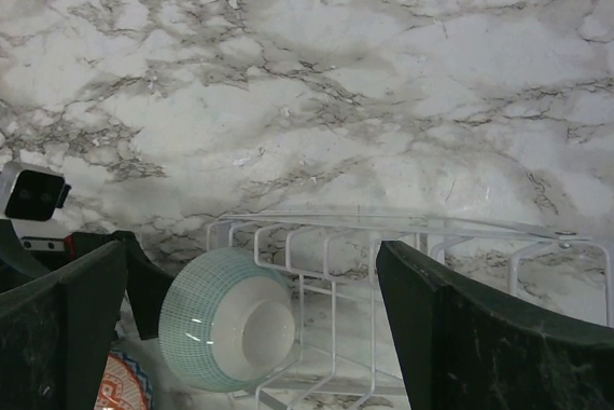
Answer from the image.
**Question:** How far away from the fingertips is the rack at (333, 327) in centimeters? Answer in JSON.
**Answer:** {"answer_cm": 27.6}

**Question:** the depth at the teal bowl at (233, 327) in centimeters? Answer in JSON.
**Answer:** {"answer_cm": 27.7}

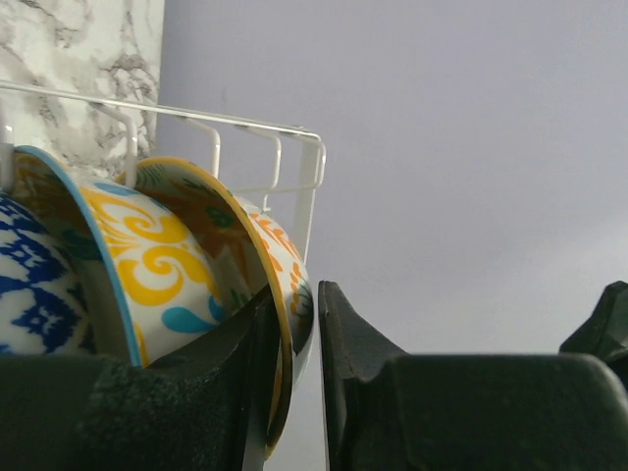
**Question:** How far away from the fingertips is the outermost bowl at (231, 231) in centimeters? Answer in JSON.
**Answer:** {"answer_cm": 3.4}

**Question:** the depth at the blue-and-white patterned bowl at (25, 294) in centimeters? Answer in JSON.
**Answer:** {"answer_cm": 7.8}

